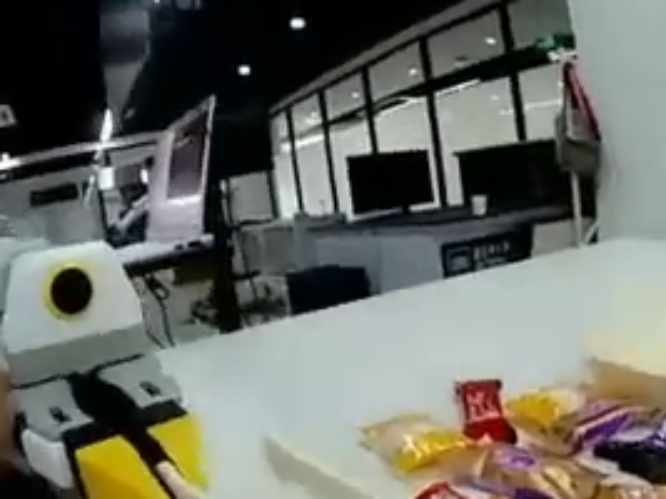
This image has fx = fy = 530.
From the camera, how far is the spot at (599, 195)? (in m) Approximately 2.539 metres
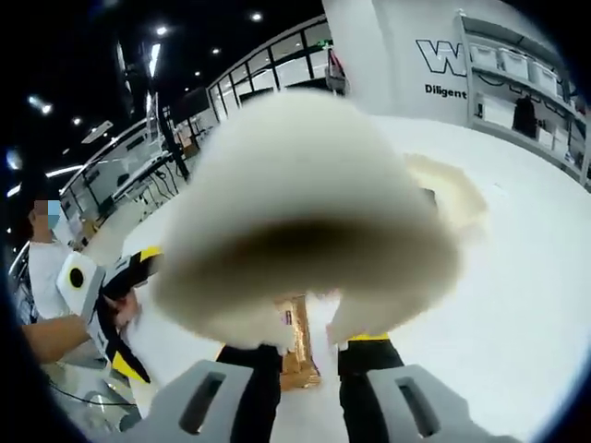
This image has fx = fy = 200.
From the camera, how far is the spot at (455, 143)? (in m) Approximately 0.417 metres
